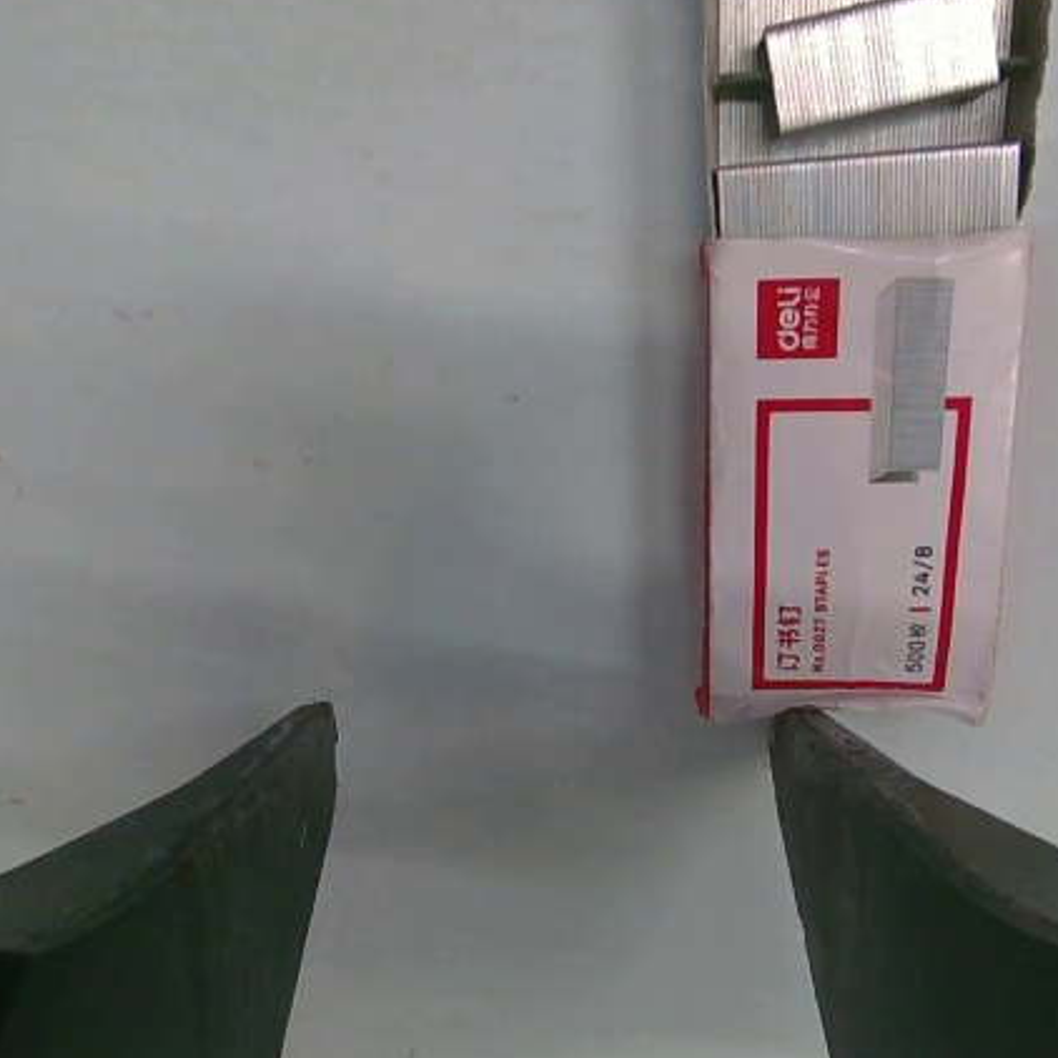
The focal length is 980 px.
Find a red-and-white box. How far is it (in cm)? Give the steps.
Pixel: (851, 582)
Edges: (708, 473), (1009, 476)
Apparent size = √((1009 - 708)² + (476 - 473)²) = 301 px
Real size ≈ 3.8 cm
Depth = focal length × real size / apparent size = 980 × 3.8 / 301 = 12.4 cm
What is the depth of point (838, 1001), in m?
0.117
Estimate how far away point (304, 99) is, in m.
0.130
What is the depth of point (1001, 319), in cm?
11.6
